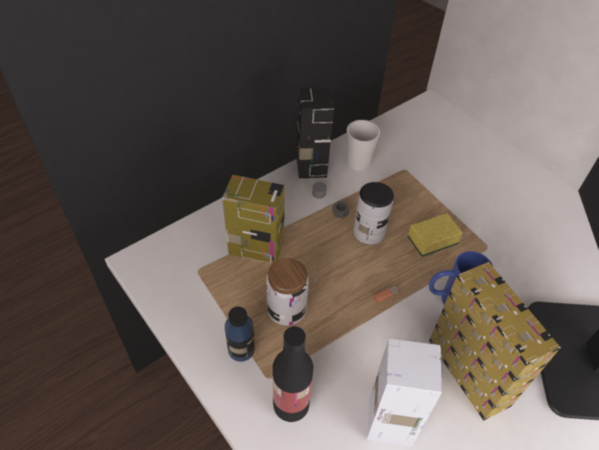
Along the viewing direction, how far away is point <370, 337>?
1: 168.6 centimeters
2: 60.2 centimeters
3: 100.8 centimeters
3: 100.8 centimeters

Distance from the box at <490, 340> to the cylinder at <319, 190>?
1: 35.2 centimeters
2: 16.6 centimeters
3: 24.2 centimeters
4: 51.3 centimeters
4: 51.3 centimeters

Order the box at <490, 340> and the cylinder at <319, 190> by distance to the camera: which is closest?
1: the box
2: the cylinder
1: the box

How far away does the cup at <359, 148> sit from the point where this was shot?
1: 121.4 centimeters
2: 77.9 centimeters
1: 121.4 centimeters

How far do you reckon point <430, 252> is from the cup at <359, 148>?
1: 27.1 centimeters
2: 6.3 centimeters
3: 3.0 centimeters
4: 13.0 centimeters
1: 27.1 centimeters

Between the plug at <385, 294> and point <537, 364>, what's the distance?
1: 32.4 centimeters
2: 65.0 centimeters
1: 32.4 centimeters

